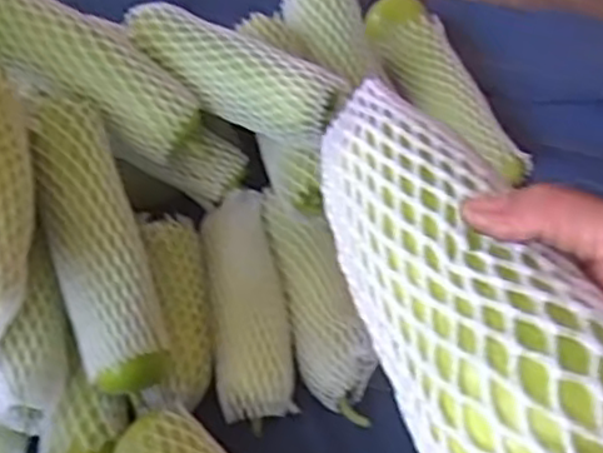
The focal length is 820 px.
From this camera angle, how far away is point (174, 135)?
2.387ft

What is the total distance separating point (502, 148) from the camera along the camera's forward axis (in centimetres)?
83.4

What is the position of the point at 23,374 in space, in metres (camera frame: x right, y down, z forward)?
(-0.218, 0.116, 0.629)

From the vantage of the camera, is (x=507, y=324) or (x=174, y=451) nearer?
(x=507, y=324)

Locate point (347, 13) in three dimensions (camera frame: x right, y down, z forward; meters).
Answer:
(0.046, -0.217, 0.845)

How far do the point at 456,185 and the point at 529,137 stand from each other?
0.61 m

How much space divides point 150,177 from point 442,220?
1.761 ft

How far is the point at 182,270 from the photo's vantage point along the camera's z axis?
2.461 feet

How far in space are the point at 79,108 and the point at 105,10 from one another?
39.0 centimetres

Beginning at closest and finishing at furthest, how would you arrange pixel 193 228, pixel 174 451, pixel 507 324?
pixel 507 324, pixel 174 451, pixel 193 228

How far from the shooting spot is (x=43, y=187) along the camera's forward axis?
0.68 meters

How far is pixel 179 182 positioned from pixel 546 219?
539mm

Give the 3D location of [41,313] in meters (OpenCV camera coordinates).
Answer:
(-0.213, 0.071, 0.660)

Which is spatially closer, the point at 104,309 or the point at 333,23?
the point at 104,309

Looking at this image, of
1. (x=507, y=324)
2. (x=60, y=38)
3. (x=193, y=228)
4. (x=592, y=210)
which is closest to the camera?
(x=507, y=324)

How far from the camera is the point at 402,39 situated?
35.24 inches

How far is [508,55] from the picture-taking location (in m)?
0.90

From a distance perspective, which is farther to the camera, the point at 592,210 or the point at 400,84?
the point at 400,84

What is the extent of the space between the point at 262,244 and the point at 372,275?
47.5 cm

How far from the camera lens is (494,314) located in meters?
0.27

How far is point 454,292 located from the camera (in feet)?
0.94

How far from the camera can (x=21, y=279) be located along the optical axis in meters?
0.59

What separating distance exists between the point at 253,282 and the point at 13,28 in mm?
311
